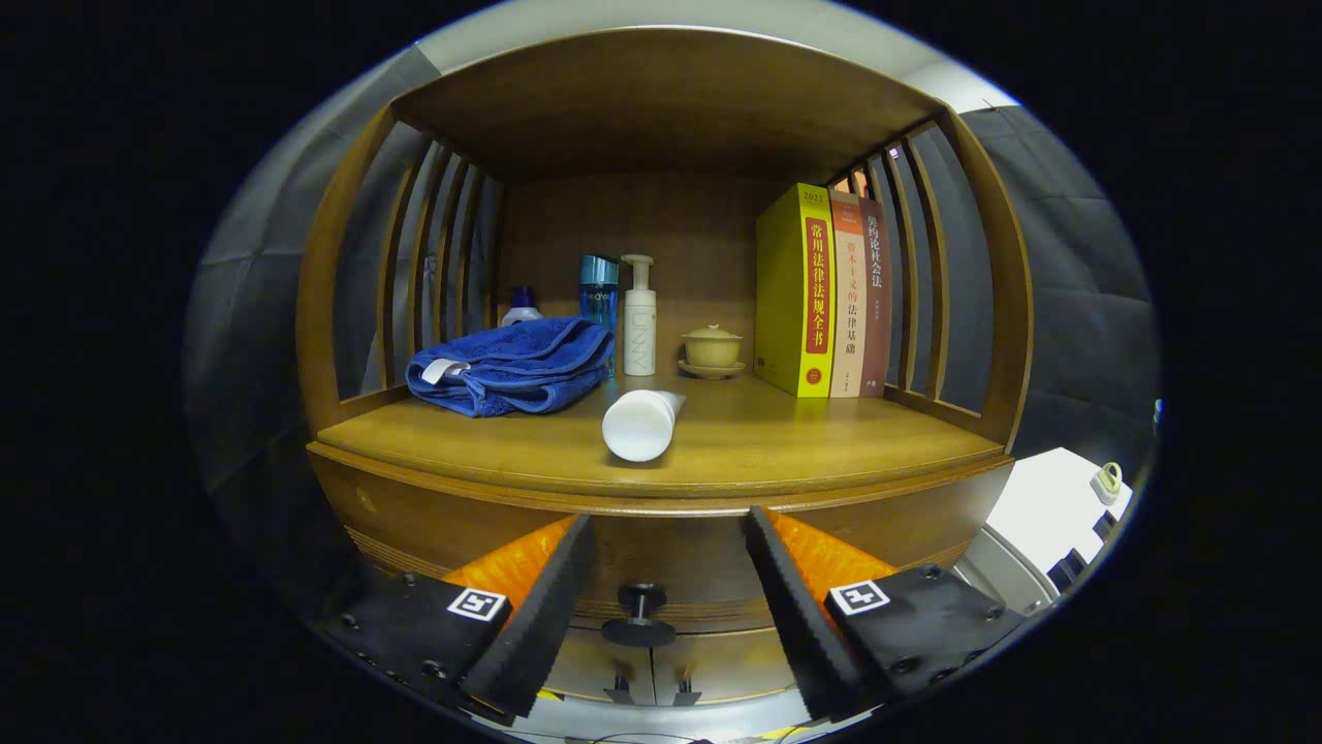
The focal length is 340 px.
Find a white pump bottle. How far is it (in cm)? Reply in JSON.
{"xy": [640, 298], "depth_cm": 49.5}
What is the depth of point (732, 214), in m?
0.506
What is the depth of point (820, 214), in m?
0.334
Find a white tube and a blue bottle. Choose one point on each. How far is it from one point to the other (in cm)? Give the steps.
White tube: pixel (640, 416), depth ≈ 18.9 cm
Blue bottle: pixel (599, 270), depth ≈ 46.0 cm
Gap in the image plane ≈ 23.1 cm
Depth gap = 46.0 - 18.9 = 27.1 cm
Distance = sqrt(gap in the image plane^2 + depth gap^2) = sqrt(23.1^2 + 27.1^2) = 35.6 cm
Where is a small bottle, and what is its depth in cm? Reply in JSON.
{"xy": [521, 313], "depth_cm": 49.2}
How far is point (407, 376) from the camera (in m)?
0.277
